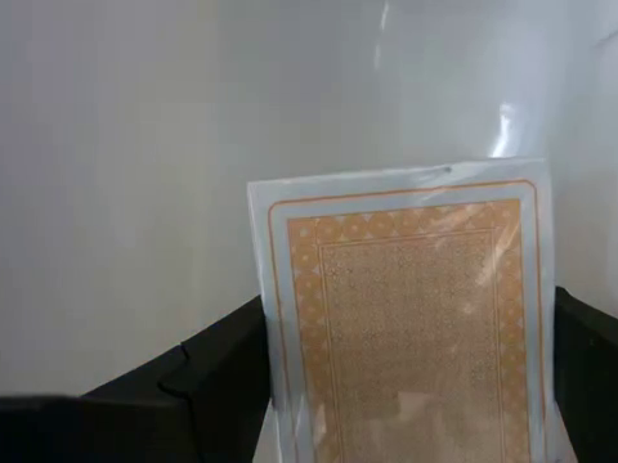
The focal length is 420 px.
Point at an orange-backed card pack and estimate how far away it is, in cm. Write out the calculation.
Position in the image: (406, 252)
Opposite edges: (268, 321), (551, 309)
Span in the image = √((551 - 268)² + (321 - 309)²) = 283 px
True span ≈ 6.3 cm
Distance = focal length · true span / span in the image = 420 · 6.3 / 283 = 9.3 cm
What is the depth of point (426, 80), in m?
0.13
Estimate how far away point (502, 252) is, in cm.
9.0
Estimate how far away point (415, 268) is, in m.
0.09
